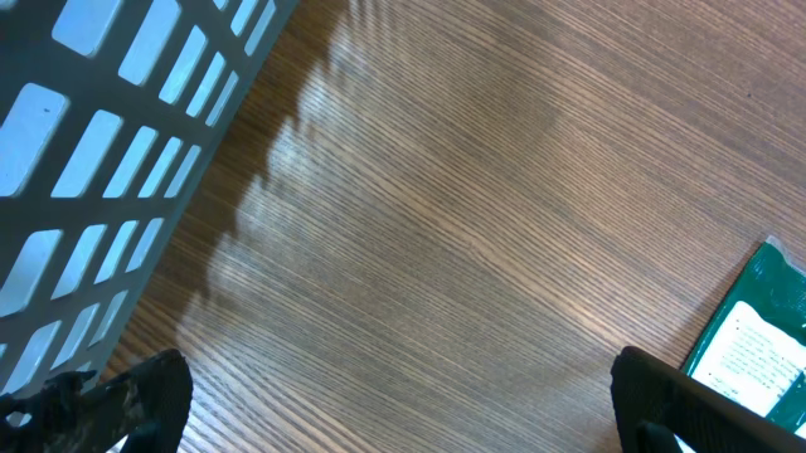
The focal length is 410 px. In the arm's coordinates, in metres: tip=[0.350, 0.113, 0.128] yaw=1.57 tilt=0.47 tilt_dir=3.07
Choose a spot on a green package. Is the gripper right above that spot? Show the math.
Green package: pixel (746, 360)
Spot straight below the gripper: (395, 288)
Error right in the picture ≈ 0.204 m
Error up in the picture ≈ -0.041 m
Picture right, in the arm's axes = (cos(yaw), sin(yaw)) = (cos(1.57), sin(1.57)) = (0.001, 1.000)
Picture up, in the arm's axes = (-sin(yaw), cos(yaw)) = (-1.000, 0.001)
Move = error right × picture right + error up × picture up = 0.204 × (0.001, 1.000) + (-0.041) × (-1.000, 0.001) = (0.041, 0.204) m
Target = tip + move = (0.350, 0.113) + (0.041, 0.204) = (0.391, 0.317) m
Distance to move = √(0.041² + 0.204²) = 0.208 m
Lined up (within 0.02 m)? 0.208 ≥ 0.02, so no
